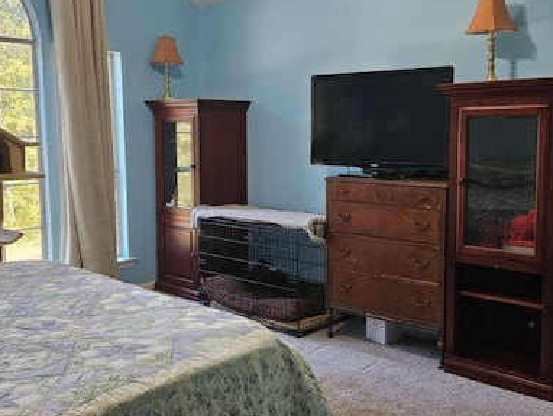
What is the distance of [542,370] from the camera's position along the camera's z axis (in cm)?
299

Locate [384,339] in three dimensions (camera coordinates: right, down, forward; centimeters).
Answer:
(67, 82, 373)

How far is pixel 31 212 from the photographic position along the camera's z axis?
4266 millimetres

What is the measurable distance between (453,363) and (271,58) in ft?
8.54

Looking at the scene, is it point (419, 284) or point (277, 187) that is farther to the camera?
point (277, 187)

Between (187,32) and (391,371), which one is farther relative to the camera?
(187,32)

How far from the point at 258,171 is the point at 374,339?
169cm

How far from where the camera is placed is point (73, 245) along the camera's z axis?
4200mm

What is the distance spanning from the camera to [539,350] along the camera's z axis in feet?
11.0

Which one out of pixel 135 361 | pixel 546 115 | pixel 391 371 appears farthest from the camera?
pixel 391 371

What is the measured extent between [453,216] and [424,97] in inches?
29.8

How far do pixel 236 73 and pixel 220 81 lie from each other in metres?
0.20

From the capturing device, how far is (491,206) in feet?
10.1

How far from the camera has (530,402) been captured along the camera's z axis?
2.93 m

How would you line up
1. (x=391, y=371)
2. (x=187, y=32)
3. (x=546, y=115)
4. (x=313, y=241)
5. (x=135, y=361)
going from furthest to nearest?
(x=187, y=32) > (x=313, y=241) > (x=391, y=371) > (x=546, y=115) > (x=135, y=361)

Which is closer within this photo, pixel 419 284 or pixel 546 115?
pixel 546 115

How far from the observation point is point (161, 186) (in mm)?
4838

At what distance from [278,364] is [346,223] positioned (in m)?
1.87

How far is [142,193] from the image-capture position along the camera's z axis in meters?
4.82

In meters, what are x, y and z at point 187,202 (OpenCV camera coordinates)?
(-0.70, -0.05, 4.66)

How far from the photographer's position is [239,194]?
4838mm

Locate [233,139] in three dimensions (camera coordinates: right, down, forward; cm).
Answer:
(-34, -55, 473)

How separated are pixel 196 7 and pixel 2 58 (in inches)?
67.3
